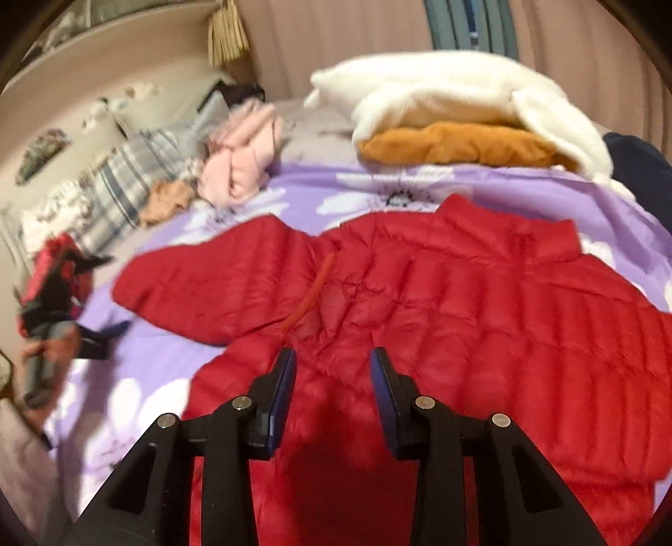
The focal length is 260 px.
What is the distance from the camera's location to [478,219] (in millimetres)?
267

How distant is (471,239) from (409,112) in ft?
0.94

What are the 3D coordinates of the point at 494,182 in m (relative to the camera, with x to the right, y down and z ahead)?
(0.237, -0.155, 0.318)

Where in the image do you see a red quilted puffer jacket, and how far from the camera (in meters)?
[441, 294], 0.219 meters

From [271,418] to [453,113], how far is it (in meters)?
0.49

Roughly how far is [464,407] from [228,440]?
15.6 centimetres

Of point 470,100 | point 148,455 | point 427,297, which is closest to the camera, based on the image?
point 148,455

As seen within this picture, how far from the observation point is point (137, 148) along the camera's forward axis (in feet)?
1.58

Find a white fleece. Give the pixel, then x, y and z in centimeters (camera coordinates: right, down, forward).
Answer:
(462,93), at (21.7, -33.3, 32.0)

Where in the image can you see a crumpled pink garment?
(244, 159)

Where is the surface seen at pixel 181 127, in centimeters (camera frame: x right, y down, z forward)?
(-48.3, -49.2, 59.5)

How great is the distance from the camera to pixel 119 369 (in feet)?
0.96

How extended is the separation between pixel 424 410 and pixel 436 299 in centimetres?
15.7

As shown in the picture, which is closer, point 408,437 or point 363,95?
point 408,437

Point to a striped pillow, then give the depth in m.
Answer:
(134, 176), 0.466 m

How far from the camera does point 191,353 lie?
11.68 inches

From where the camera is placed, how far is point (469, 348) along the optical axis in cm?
18.0

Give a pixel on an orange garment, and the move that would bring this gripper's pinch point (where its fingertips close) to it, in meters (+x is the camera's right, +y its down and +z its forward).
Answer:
(453, 146), offset (0.184, -0.258, 0.212)

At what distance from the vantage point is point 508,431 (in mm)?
61

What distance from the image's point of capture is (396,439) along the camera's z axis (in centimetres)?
7.1

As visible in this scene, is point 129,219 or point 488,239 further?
point 129,219

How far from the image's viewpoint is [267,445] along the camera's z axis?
0.220ft
